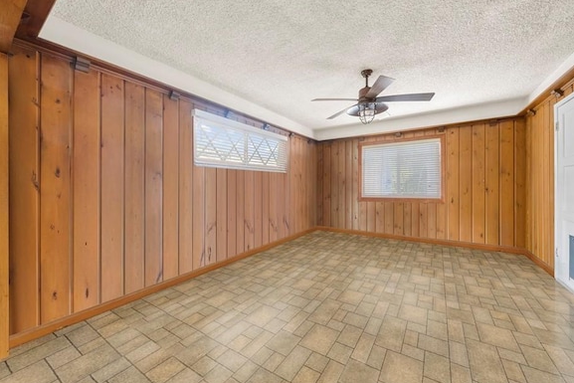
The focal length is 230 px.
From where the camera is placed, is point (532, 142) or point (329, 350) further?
point (532, 142)

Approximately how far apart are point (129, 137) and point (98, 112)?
1.02ft

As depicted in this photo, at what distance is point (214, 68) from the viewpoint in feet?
8.40

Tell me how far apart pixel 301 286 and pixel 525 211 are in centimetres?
389

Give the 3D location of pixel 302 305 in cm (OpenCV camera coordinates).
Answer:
(16, 111, 223)

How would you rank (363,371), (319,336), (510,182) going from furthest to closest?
(510,182)
(319,336)
(363,371)

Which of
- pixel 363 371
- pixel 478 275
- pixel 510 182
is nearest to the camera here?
pixel 363 371

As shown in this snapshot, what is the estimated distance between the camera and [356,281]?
2.77 m

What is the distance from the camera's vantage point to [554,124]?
2.70m

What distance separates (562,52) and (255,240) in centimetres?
433

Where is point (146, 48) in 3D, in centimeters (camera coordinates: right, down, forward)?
(-135, -138, 220)

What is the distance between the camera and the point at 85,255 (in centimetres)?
208

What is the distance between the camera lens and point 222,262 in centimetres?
334

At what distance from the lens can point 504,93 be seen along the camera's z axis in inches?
124

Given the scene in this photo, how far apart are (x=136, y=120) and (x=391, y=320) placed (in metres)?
3.13

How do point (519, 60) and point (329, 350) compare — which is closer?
point (329, 350)

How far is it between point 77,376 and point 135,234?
121cm

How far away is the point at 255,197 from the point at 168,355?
99.7 inches

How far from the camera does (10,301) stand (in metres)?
1.74

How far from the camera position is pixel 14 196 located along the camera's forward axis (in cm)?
174

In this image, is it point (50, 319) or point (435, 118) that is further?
point (435, 118)

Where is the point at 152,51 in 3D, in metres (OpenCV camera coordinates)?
(-1.32, -1.39, 2.25)

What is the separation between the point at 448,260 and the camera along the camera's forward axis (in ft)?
11.3
